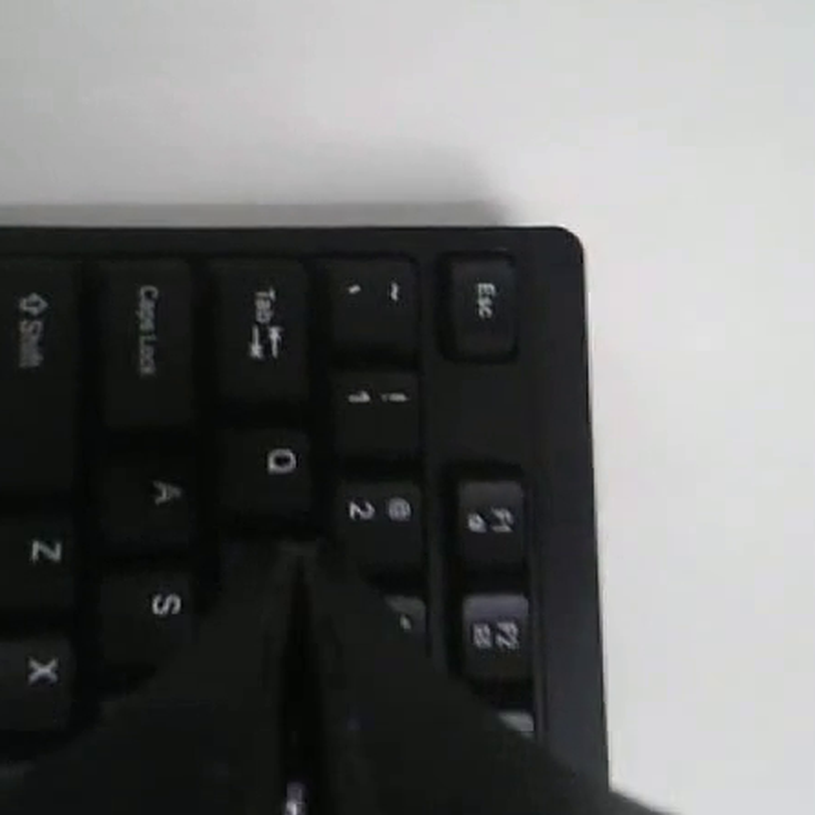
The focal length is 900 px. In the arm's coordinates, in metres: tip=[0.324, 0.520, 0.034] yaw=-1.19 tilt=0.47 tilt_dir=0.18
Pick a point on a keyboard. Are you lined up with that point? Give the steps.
Keyboard: pixel (24, 433)
Spot straight below the gripper: (264, 609)
Offset right in the image ≈ -0.042 m
Offset up in the image ≈ 0.031 m
Image right, in the arm's axes = (cos(yaw), sin(yaw)) = (cos(-1.19), sin(-1.19)) = (0.372, -0.928)
Image up, in the arm's axes = (-sin(yaw), cos(yaw)) = (0.928, 0.372)
Move = offset right × image right + offset up × image up = -0.042 × (0.372, -0.928) + 0.031 × (0.928, 0.372) = (0.013, 0.051) m
New position = tip + move = (0.324, 0.520) + (0.013, 0.051) = (0.337, 0.571) m
Length of the move = √(0.013² + 0.051²) = 0.053 m
Lined up (within 0.02 m)? 0.053 ≥ 0.02, so no
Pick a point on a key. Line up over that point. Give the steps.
Key: pixel (147, 296)
Spot straight below the gripper: (264, 609)
Offset right in the image ≈ -0.022 m
Offset up in the image ≈ 0.054 m
Image right, in the arm's axes = (cos(yaw), sin(yaw)) = (cos(-1.19), sin(-1.19)) = (0.372, -0.928)
Image up, in the arm's axes = (-sin(yaw), cos(yaw)) = (0.928, 0.372)
Move = offset right × image right + offset up × image up = -0.022 × (0.372, -0.928) + 0.054 × (0.928, 0.372) = (0.042, 0.041) m
New position = tip + move = (0.324, 0.520) + (0.042, 0.041) = (0.366, 0.561) m
Length of the move = √(0.042² + 0.041²) = 0.059 m
Lined up before the move (within 0.02 m)? 0.059 ≥ 0.02, so no
